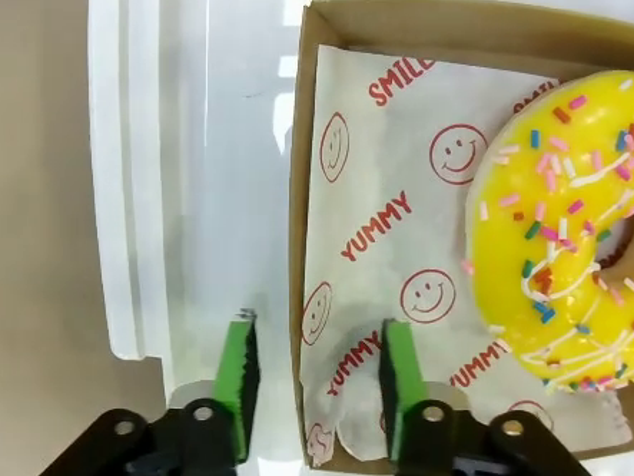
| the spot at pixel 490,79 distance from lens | 13.4 cm. |
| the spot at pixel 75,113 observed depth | 15.1 cm. |
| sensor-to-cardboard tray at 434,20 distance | 11.4 cm. |
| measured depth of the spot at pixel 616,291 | 13.1 cm. |
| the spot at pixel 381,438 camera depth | 15.3 cm. |
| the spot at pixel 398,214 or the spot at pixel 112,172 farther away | The spot at pixel 398,214. |
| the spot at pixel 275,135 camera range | 14.2 cm. |
